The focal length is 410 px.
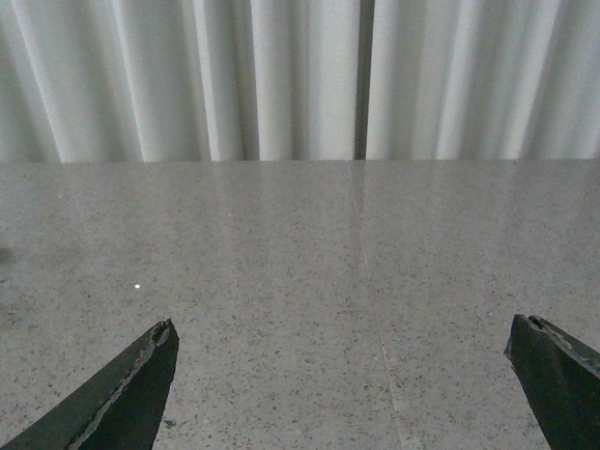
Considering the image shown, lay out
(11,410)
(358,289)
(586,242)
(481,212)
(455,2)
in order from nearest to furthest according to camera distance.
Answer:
1. (11,410)
2. (358,289)
3. (586,242)
4. (481,212)
5. (455,2)

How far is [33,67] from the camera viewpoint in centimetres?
63.0

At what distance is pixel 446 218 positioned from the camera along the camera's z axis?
19.55 inches

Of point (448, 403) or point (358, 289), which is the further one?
point (358, 289)

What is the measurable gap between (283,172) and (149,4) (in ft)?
1.023

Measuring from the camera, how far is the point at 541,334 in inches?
3.45

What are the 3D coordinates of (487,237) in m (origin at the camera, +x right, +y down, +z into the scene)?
(0.207, 0.014, 0.456)

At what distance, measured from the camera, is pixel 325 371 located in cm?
29.3

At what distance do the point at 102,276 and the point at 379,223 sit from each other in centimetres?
30.5

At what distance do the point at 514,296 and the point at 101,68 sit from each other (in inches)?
26.68

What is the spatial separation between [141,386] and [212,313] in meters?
0.276

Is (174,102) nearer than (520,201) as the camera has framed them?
No

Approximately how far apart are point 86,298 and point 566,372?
0.380 meters

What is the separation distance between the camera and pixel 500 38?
2.037 feet

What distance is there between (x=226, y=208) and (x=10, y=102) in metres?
0.458

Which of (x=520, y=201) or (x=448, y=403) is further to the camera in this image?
(x=520, y=201)

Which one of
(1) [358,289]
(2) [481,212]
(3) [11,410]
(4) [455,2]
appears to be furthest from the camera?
(4) [455,2]

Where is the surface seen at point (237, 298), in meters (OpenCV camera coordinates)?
(-0.056, 0.066, 0.368)

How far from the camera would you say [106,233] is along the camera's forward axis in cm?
47.3

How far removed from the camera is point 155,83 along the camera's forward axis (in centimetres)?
65.4

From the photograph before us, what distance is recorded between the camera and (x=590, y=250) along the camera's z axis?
16.94 inches

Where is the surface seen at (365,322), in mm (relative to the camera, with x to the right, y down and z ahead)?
(54, 81, 338)

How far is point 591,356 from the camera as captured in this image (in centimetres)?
8.0
